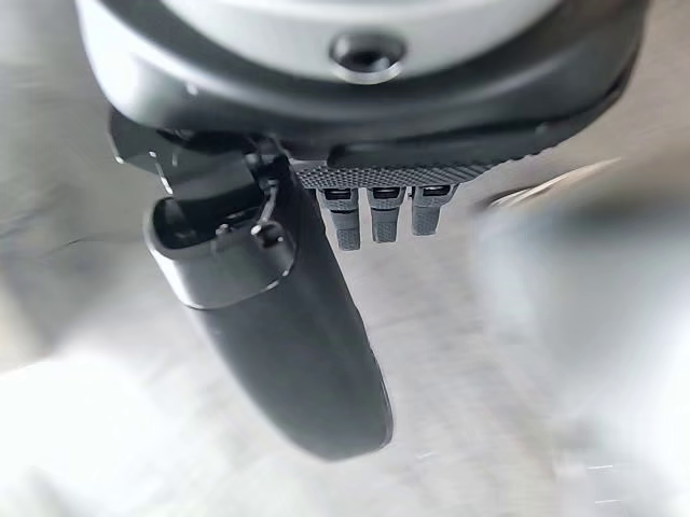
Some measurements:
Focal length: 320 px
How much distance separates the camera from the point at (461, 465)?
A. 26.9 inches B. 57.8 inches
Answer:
A.
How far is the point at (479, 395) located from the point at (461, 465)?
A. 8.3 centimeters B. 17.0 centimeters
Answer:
B.
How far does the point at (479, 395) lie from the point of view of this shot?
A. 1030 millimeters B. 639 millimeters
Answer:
B.
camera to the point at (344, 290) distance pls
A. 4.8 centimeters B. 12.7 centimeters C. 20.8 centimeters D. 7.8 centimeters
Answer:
D.
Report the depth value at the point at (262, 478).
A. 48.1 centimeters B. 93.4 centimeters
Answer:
B.
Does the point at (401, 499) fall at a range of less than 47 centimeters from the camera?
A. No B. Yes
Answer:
A.
